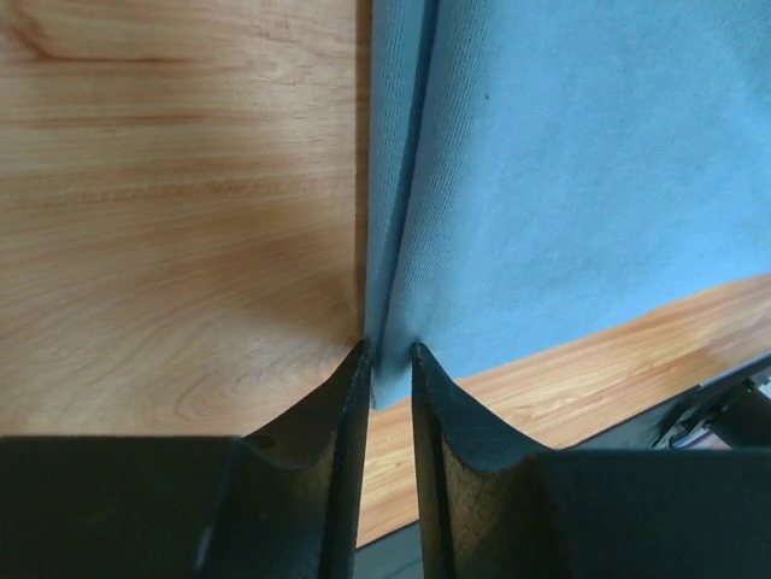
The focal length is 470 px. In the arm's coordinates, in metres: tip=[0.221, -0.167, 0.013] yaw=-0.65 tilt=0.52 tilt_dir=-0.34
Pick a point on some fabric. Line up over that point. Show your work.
Fabric: at (571, 153)
Where the gripper would land: (387, 353)
Offset right in the image ≈ 0.060 m
Offset up in the image ≈ 0.055 m
Image right, in the arm's axes = (cos(yaw), sin(yaw)) = (cos(-0.65), sin(-0.65)) = (0.796, -0.605)
Image up, in the arm's axes = (-sin(yaw), cos(yaw)) = (0.605, 0.796)
Move = offset right * image right + offset up * image up = 0.060 * (0.796, -0.605) + 0.055 * (0.605, 0.796) = (0.081, 0.007) m
New position = tip + move = (0.221, -0.167) + (0.081, 0.007) = (0.302, -0.160) m
Distance to move = sqrt(0.081^2 + 0.007^2) = 0.081 m
Lined up to begin with (within 0.02 m)? 0.081 >= 0.02, so no
